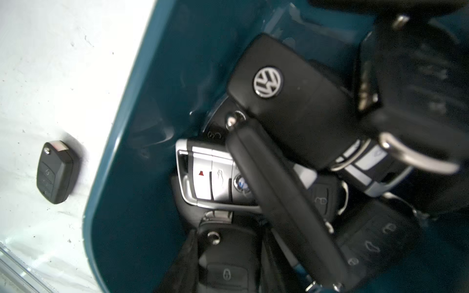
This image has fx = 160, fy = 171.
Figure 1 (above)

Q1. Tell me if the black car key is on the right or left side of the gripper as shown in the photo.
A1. left

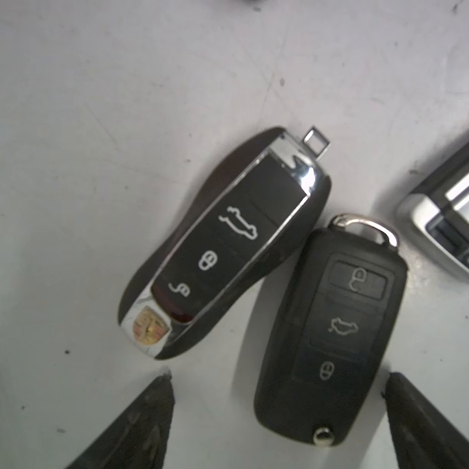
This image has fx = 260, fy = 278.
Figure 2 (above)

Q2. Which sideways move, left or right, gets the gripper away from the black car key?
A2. left

